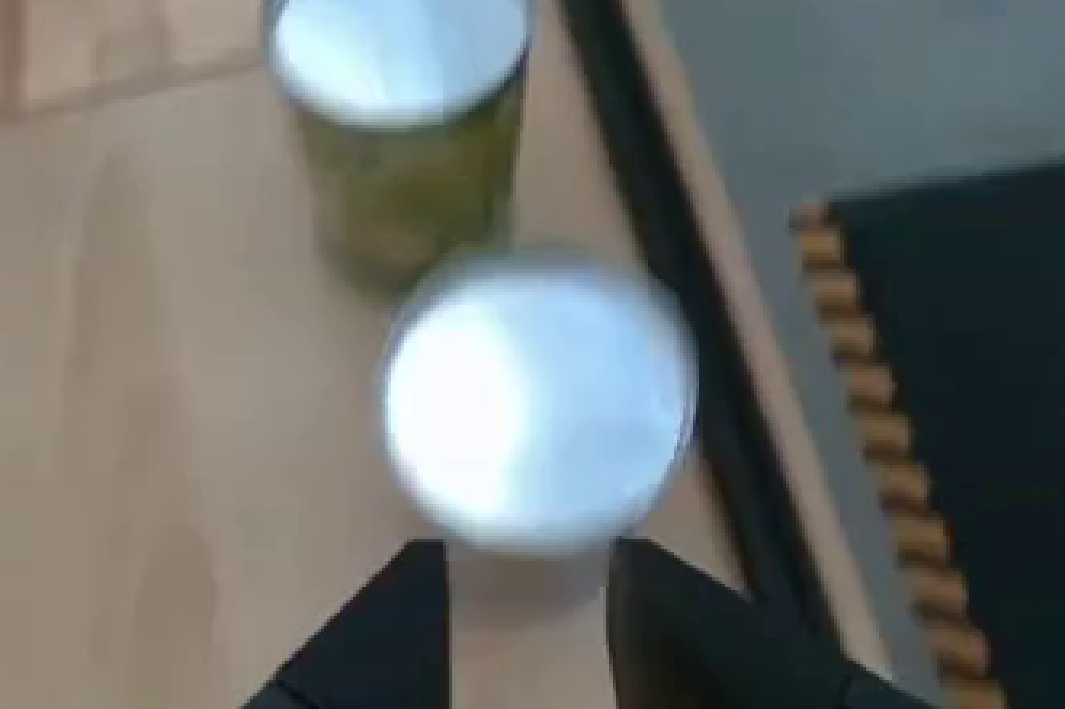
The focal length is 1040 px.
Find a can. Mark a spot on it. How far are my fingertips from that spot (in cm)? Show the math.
Where the fingertips would meet: pixel (540, 596), depth ~ 10.9 cm
Can: pixel (396, 1), depth ~ 26.2 cm
Ahead = object depth - fingertip depth = 26.2 - 10.9 = 15.3 cm
Right of the fingertips ~ -2.2 cm
Down from the fingertips ~ -12.4 cm
Straight-line distance = sqrt(ahead**2 + right**2 + down**2) = sqrt(15.3**2 + (-2.2)**2 + (-12.4)**2) = 19.8 cm
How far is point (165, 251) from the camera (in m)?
0.345
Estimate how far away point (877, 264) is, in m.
1.176
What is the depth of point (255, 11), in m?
0.431
